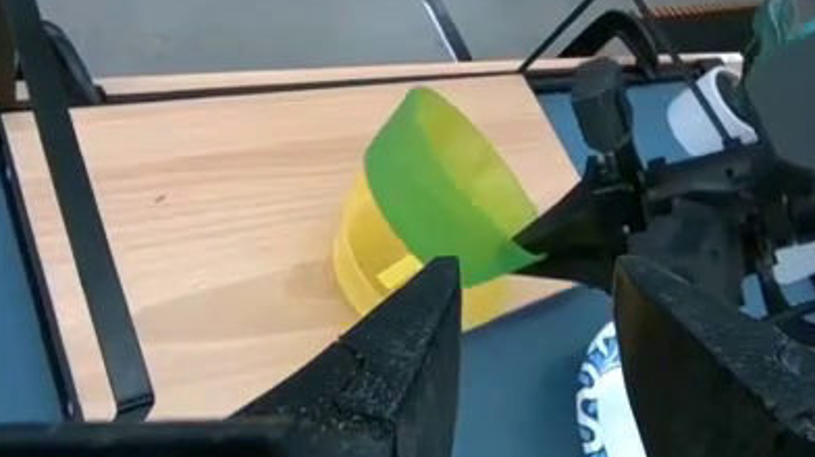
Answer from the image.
Query: would 20 centimeters of forward travel leave the gripper short of the yellow-green bowl at (371, 262)
Answer yes or no.
Result: Yes.
Query: Test item: indicate whether the yellow-green bowl at (371, 262) is located left or right of the gripper.
Result: That's left.
